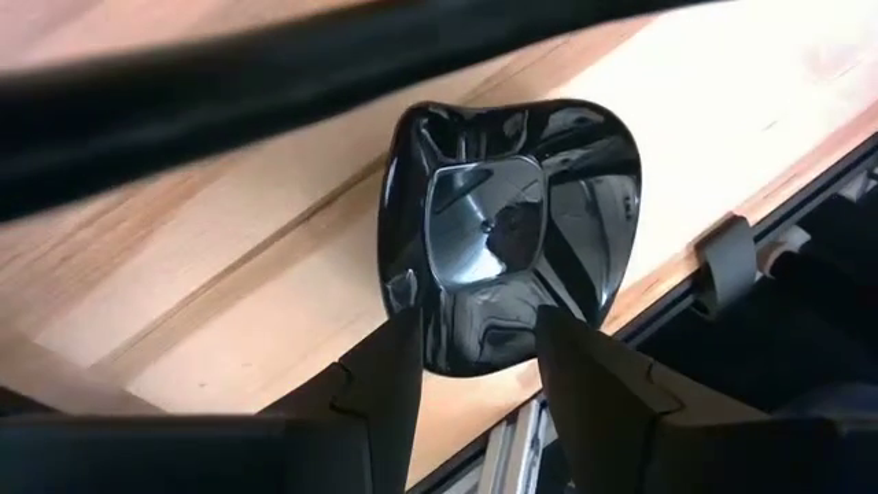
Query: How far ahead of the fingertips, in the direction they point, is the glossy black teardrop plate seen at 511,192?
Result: approx. 0.014 m
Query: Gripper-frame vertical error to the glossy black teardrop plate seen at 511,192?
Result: up by 0.031 m
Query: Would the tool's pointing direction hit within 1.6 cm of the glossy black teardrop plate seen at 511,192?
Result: no
